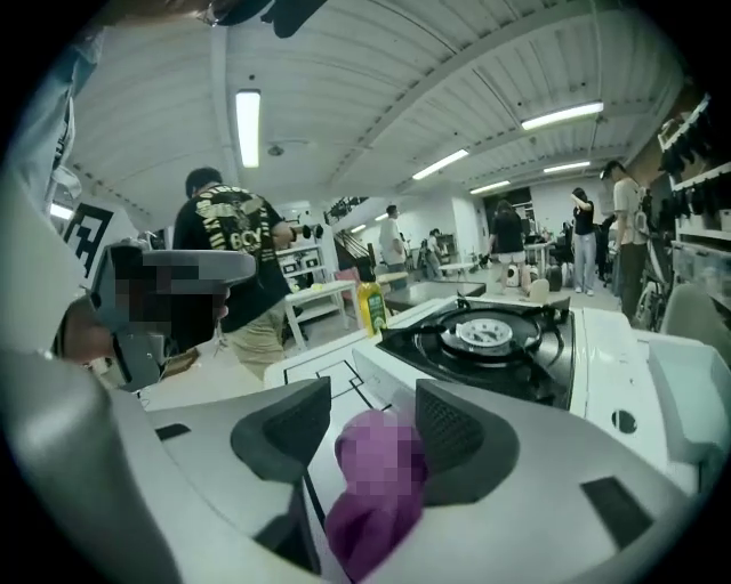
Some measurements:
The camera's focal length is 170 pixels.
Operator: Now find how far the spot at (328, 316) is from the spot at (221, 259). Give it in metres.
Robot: 3.4
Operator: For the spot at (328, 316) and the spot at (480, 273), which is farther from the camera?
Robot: spot at (480, 273)
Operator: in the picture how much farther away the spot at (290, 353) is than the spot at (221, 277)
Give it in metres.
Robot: 2.0
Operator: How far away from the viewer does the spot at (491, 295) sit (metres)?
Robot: 2.6
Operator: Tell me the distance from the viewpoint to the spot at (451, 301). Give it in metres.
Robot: 0.3
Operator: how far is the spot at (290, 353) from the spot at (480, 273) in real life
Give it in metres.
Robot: 5.0
